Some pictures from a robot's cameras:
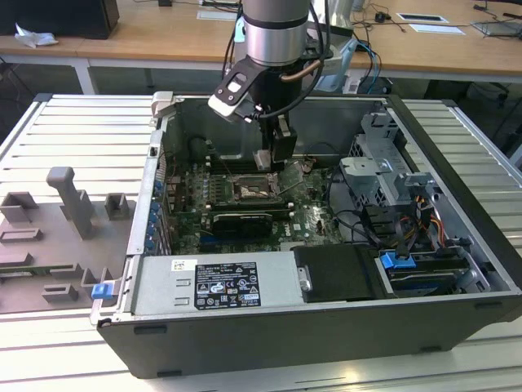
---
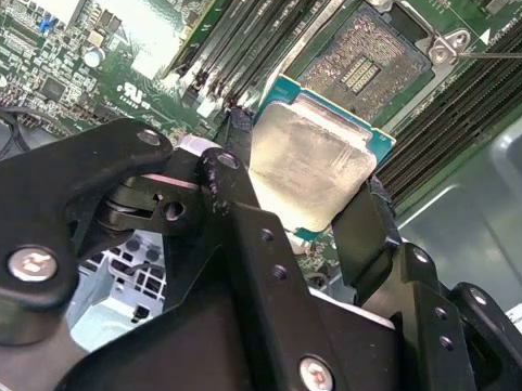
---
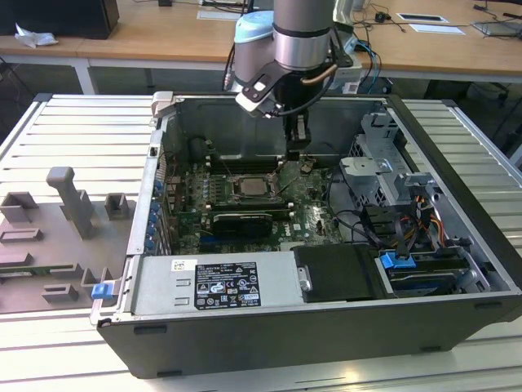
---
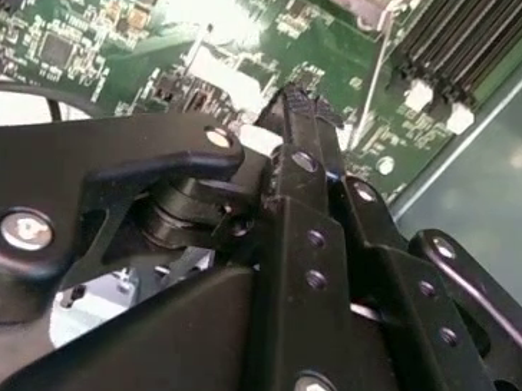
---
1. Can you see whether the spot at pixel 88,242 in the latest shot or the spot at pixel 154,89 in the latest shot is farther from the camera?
The spot at pixel 154,89 in the latest shot, by depth.
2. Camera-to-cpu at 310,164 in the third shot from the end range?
I'd estimate 5.6 inches.
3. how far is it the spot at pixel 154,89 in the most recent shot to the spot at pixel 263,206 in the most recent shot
It's about 5.6 inches.
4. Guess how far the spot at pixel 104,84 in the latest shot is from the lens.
Its depth is about 9.2 inches.
